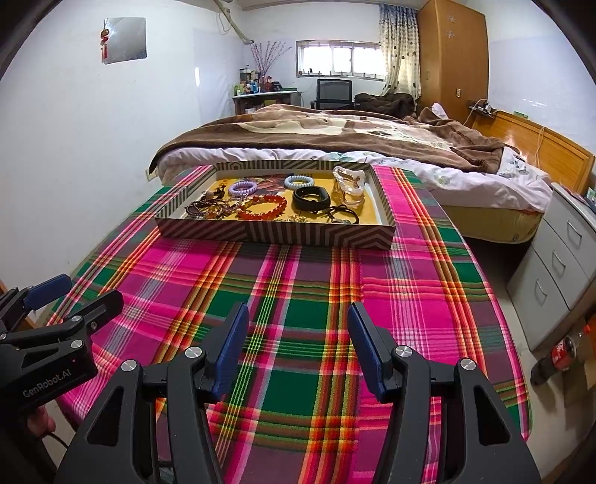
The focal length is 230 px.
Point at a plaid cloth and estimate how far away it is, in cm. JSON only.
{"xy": [298, 417], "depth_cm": 12.9}
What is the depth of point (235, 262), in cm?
26.0
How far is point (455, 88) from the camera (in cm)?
132.6
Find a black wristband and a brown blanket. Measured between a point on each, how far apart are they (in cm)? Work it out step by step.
Black wristband: at (303, 204), depth ≈ 32.4 cm
Brown blanket: at (280, 130), depth ≈ 101.5 cm
Offset in the image plane ≈ 53.0 cm
Depth offset = 101.5 - 32.4 = 69.1 cm
Total distance = √(offset in the image plane² + depth offset²) = √(53.0² + 69.1²) = 87.1 cm
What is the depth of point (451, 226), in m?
0.303
